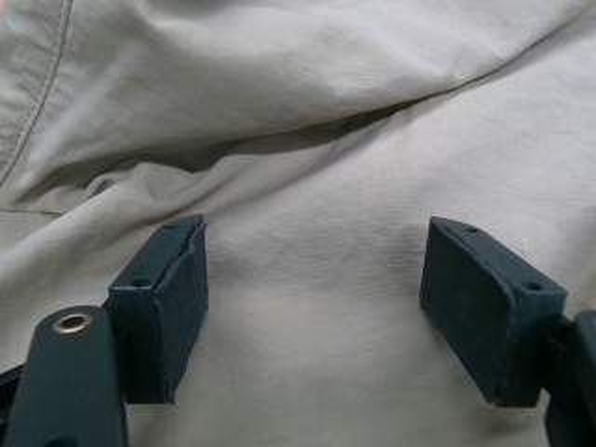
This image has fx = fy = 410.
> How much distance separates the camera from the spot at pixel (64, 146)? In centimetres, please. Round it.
10 cm
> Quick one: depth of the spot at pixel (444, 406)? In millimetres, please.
95 mm
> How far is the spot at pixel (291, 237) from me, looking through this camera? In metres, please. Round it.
0.10 m
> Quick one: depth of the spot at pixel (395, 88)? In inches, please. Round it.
5 in
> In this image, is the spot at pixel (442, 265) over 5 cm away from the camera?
yes
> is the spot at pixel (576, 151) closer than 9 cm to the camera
no
